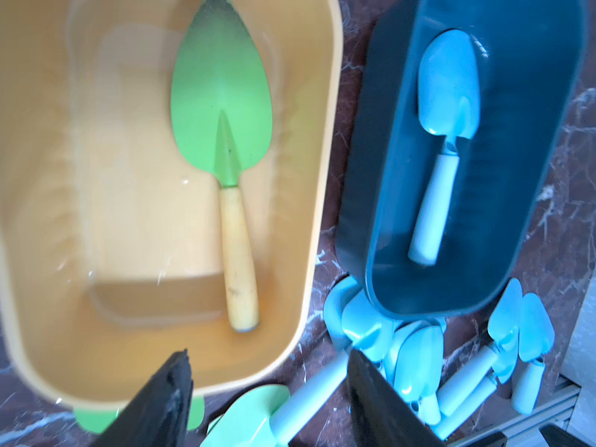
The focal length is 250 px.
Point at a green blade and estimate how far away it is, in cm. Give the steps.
Location: (222, 120)
Opposite edges: (171, 93), (269, 93)
Apparent size = 269 − 171 = 98 px
Real size ≈ 6.7 cm
Depth = focal length × real size ÷ apparent size = 250 × 6.7 ÷ 98 = 17.1 cm
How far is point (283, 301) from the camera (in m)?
0.189
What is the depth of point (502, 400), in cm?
42.3
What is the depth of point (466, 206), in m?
0.268
